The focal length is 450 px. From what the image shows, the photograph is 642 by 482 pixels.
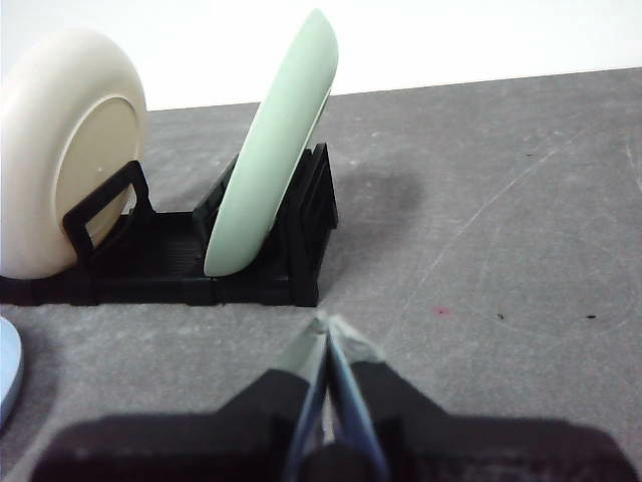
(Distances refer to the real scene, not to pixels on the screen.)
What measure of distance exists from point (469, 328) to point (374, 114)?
43.1cm

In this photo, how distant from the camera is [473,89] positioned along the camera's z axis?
0.677 metres

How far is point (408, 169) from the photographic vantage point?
0.490 meters

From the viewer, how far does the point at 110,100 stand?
334 mm

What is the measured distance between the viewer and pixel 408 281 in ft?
1.098

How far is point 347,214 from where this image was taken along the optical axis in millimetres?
428

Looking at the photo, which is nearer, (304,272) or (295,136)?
(295,136)

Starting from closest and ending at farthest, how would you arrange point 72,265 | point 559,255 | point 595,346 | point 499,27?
1. point 595,346
2. point 559,255
3. point 72,265
4. point 499,27

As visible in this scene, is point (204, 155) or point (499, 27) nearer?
point (204, 155)

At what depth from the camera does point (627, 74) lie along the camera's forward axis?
63.8cm

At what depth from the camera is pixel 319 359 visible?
0.105m

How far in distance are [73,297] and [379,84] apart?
560 millimetres

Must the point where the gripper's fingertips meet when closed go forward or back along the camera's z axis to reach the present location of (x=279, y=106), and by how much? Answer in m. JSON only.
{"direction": "forward", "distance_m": 0.103}

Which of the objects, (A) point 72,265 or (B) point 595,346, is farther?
(A) point 72,265

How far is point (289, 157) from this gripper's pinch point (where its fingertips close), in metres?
0.139

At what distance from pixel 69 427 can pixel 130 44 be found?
2.301ft

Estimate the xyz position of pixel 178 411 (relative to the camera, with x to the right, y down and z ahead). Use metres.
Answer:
(-0.088, 0.100, 0.266)

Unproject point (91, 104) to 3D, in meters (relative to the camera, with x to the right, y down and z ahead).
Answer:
(-0.163, -0.093, 0.312)

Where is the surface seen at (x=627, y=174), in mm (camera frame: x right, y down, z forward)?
(273, -60, 416)

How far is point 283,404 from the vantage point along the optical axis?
82mm

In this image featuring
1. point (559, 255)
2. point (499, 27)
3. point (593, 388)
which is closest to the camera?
point (593, 388)

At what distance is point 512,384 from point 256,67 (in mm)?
672

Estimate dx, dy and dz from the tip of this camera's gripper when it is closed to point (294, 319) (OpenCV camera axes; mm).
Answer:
(-24, 30, 184)

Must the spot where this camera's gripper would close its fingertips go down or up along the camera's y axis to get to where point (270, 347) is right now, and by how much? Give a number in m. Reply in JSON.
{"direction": "down", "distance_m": 0.045}

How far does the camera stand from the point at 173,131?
71.4 cm

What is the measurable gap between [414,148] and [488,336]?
0.305 m

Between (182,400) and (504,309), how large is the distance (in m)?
0.210
